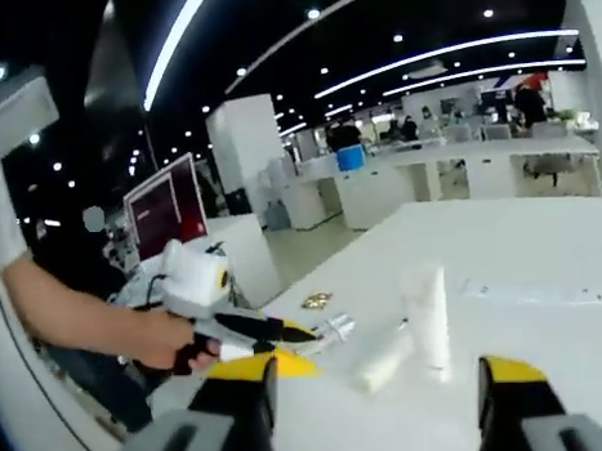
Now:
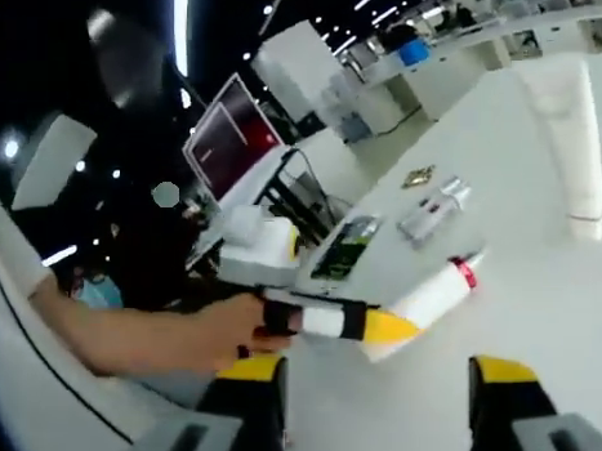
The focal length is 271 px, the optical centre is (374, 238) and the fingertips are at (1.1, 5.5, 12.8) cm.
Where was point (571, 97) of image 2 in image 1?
[425, 290]
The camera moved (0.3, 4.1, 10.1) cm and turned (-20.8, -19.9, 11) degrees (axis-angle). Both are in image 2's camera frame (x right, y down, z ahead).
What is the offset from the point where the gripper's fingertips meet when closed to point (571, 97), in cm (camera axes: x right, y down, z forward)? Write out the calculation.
In image 1: (425, 290)
Lens distortion: too large to triangulate
Depth ≈ 13.4 cm
Right of the camera ≈ 14.0 cm
Down from the camera ≈ -10.1 cm
Offset = (right, down, depth) − fingertips = (14.0, -10.1, 13.4) − (1.1, 5.5, 12.8) = (12.9, -15.6, 0.6) cm
If I closed now, would that point be between the fingertips? no
